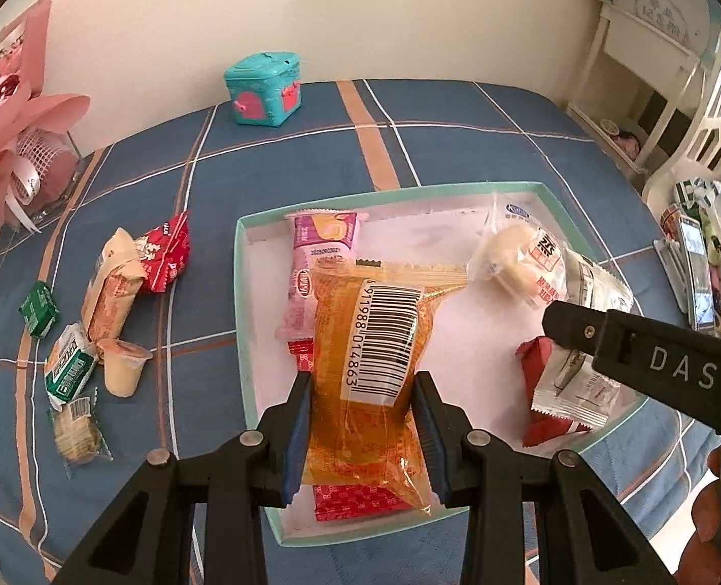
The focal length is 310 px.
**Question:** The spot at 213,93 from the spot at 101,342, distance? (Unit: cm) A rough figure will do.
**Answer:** ~40 centimetres

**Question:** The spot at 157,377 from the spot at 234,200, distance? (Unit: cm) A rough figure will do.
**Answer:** ~17 centimetres

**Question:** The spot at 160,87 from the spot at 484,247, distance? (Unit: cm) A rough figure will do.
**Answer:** ~50 centimetres

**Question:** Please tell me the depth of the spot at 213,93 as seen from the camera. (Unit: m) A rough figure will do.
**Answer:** Roughly 0.37 metres.

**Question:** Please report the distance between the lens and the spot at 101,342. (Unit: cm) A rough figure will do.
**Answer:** I'd say 17 centimetres.

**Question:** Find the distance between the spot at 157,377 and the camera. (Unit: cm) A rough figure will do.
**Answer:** About 19 centimetres.

